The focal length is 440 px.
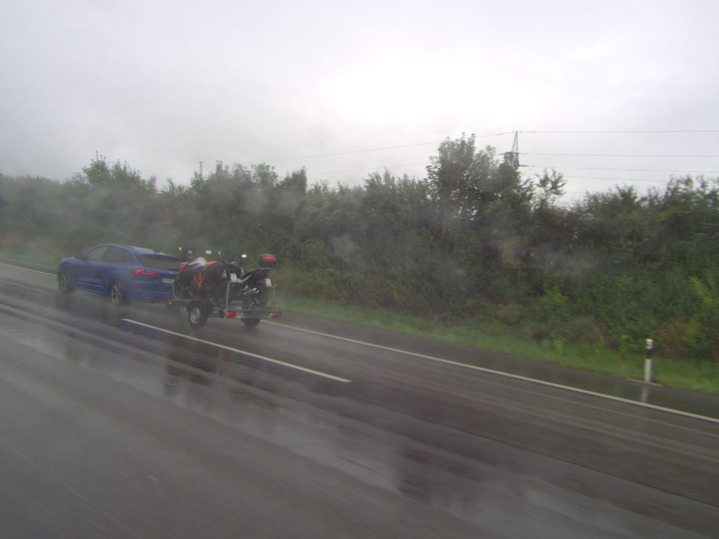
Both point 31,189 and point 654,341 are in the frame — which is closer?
point 654,341

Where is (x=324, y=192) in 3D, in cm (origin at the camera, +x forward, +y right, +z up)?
(2811, -220, 468)

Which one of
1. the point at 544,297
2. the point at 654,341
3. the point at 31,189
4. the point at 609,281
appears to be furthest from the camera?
the point at 31,189

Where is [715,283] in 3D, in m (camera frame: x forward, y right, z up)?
(14.24, 11.83, -0.45)

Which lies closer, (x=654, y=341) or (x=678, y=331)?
(x=654, y=341)

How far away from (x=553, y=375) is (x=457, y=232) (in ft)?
30.1

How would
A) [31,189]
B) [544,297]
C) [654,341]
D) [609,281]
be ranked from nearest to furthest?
[654,341], [609,281], [544,297], [31,189]

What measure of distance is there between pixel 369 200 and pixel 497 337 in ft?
38.6

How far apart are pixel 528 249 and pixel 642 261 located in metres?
4.39

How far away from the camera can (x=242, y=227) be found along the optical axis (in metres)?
29.1

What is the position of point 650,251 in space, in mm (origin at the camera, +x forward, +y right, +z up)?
(17261, 11645, 677)

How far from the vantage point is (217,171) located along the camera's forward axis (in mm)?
32301

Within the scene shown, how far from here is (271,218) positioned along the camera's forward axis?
89.9 ft

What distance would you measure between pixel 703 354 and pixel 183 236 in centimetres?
2937

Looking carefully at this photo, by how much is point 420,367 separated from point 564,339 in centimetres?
869

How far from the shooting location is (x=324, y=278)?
839 inches

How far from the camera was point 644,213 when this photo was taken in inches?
706

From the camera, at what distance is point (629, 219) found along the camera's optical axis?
17519 millimetres

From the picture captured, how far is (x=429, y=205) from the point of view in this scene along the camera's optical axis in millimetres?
23474

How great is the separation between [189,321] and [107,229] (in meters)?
30.2

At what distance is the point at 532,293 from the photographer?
61.6 feet

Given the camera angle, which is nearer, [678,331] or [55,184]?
[678,331]

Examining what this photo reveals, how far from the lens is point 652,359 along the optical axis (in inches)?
437
